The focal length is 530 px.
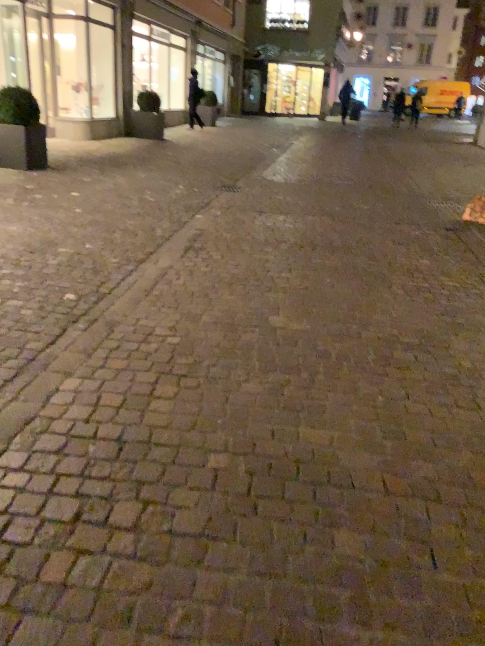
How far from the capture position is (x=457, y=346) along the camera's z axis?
10.3 ft

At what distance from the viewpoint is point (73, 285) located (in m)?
3.67

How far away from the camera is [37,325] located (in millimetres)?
3037

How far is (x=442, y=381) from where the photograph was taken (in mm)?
2703

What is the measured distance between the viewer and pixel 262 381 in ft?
8.42

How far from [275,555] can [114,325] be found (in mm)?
1843

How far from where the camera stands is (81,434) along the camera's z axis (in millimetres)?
2113

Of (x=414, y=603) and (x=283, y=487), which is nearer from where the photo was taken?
(x=414, y=603)

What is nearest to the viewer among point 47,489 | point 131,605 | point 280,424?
point 131,605

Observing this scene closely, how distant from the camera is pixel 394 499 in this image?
185 centimetres

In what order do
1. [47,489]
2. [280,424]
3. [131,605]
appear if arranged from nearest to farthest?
[131,605] → [47,489] → [280,424]

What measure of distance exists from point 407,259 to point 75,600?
405 centimetres

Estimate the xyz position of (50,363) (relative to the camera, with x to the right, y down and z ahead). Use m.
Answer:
(-0.94, 0.23, 2.64)

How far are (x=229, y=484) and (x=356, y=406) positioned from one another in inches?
31.2

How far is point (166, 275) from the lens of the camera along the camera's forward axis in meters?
3.97

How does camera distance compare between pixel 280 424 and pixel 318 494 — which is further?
pixel 280 424

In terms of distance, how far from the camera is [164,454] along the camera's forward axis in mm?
2010

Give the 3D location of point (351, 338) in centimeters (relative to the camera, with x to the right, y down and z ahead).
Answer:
(63, 13, 310)

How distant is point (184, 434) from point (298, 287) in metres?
1.93

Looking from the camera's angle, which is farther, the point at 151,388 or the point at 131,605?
the point at 151,388

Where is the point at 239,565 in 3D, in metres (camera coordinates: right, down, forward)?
(0.00, 0.72, 1.55)

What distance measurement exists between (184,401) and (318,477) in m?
0.72

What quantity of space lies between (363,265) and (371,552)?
3146mm
